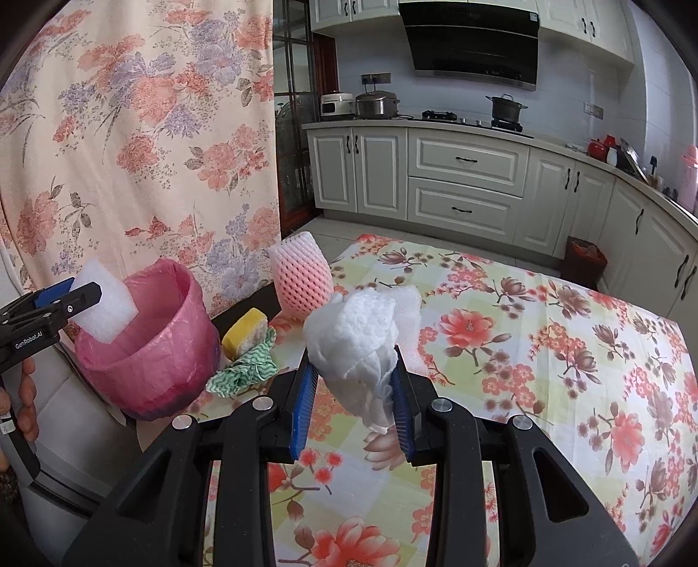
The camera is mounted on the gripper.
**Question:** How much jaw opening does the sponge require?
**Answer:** about 1.4 inches

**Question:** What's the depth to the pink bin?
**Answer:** about 9.4 inches

